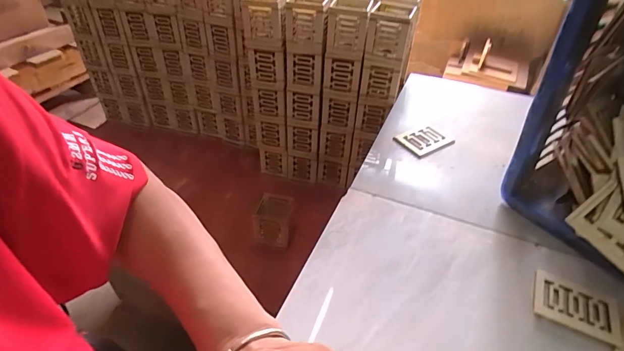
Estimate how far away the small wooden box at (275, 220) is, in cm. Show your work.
Endpoints: (275, 194), (269, 245)
True span ≈ 10.3 cm
Span in pixels = sqrt((275 - 269)^2 + (245 - 194)^2) = 51 px
Focal length ≈ 380 px
Distance from the camera = focal length * true span / span in pixels = 380 * 10.3 / 51 = 76.7 cm
